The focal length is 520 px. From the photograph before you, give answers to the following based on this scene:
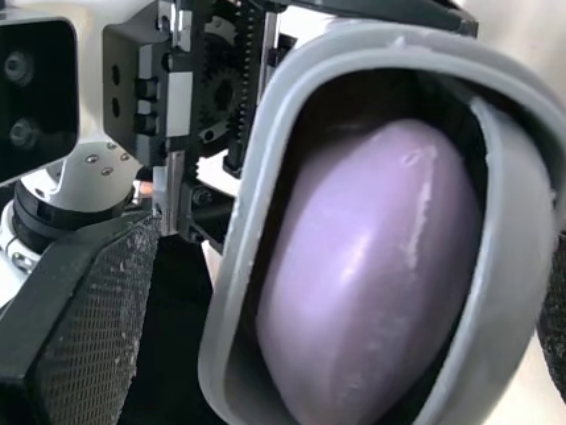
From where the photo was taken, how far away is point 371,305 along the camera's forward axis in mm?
59

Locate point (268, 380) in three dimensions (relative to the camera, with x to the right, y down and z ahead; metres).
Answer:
(-0.002, 0.025, 0.079)

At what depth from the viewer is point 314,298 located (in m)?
0.06

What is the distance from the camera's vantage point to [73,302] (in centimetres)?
6.4

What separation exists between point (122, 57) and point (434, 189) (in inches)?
4.85

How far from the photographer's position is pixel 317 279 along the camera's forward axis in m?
0.06

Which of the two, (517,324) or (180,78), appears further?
(180,78)

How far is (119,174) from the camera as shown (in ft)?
0.89

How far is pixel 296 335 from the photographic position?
0.06 metres

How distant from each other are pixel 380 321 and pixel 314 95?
0.03 meters

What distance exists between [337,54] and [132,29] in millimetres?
111

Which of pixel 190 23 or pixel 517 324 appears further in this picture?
pixel 190 23

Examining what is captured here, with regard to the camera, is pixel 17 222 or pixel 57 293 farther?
pixel 17 222

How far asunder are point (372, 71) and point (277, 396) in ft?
0.16

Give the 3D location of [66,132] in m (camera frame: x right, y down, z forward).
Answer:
(-0.062, -0.023, 0.146)

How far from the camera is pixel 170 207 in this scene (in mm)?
177

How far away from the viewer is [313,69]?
0.06 meters

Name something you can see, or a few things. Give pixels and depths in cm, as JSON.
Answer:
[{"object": "oval lilac soap bar", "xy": [379, 309], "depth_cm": 5.9}]
